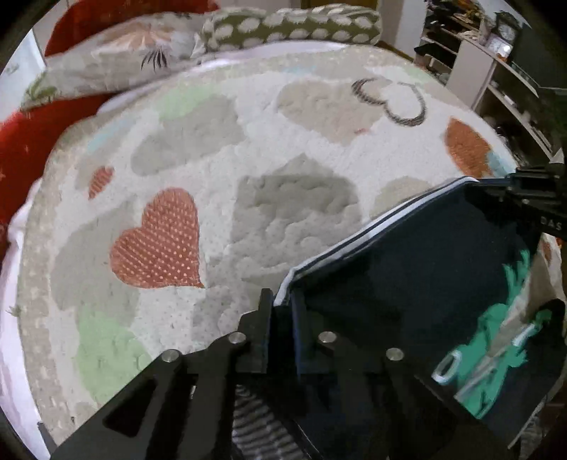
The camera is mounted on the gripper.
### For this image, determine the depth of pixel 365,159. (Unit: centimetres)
17.0

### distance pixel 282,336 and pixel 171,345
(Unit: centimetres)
7.4

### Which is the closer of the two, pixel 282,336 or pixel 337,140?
pixel 282,336

